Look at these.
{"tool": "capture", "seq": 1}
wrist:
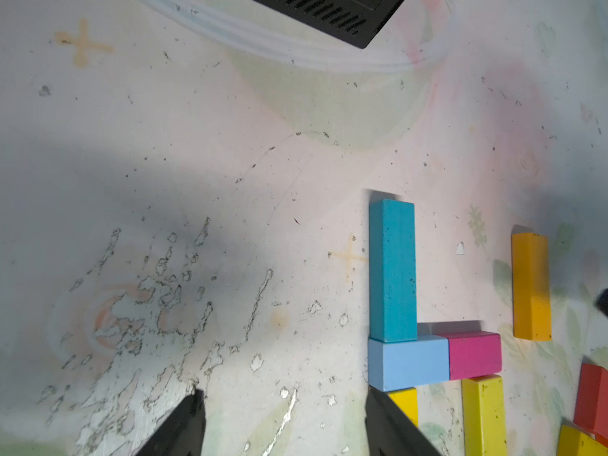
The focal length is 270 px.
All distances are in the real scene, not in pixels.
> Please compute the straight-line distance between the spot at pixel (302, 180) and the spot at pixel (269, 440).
about 5.8 inches
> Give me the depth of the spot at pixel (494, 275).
about 9.6 inches
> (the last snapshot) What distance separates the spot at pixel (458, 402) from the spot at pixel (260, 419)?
about 6.4 inches
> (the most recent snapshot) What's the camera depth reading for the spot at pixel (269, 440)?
about 5.8 inches
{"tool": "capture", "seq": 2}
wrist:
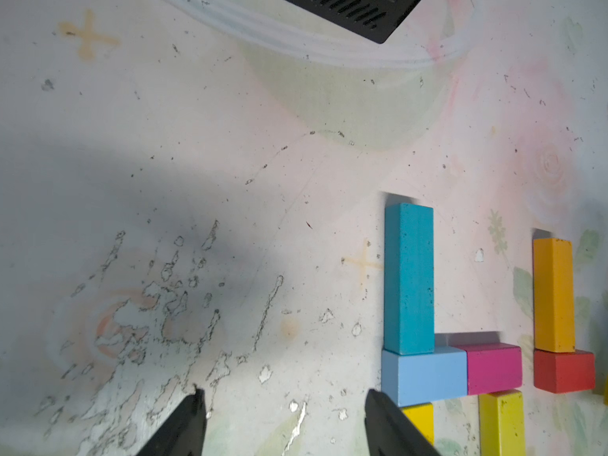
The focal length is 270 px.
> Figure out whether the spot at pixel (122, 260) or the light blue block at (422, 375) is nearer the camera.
the spot at pixel (122, 260)
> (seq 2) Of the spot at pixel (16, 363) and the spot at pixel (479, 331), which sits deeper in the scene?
the spot at pixel (479, 331)
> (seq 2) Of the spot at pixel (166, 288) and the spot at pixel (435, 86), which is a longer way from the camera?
the spot at pixel (435, 86)
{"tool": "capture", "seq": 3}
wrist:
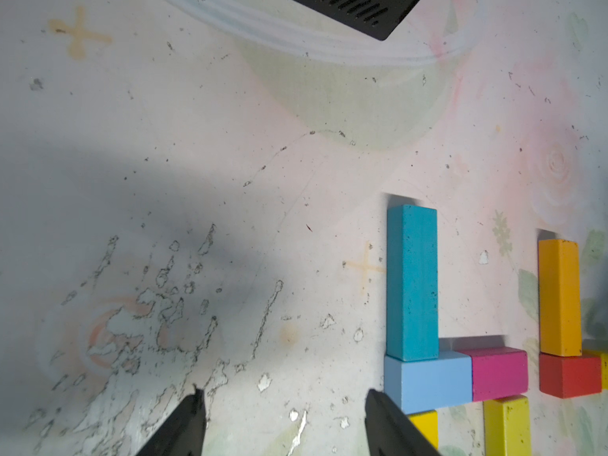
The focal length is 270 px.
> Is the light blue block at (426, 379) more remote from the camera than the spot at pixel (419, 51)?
no
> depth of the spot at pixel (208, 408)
about 4.9 inches
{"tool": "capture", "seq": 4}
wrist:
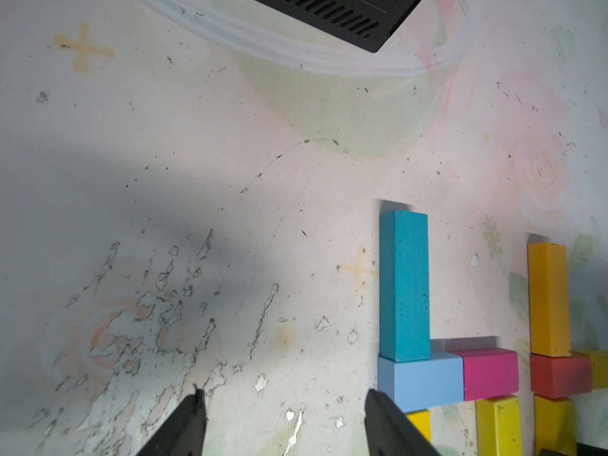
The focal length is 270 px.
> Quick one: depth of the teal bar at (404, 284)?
about 6.7 inches
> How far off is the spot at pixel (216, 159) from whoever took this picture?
about 5.7 inches
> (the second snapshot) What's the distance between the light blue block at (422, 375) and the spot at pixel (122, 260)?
about 7.1 inches
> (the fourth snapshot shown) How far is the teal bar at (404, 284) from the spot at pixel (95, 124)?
about 7.4 inches
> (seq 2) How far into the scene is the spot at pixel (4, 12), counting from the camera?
about 4.4 inches
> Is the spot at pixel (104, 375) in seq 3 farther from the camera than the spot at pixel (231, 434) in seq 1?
no
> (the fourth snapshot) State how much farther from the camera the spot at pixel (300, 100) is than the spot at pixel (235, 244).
about 1.0 inches
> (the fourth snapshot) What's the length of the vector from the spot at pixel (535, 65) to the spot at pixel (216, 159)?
about 13.0 inches
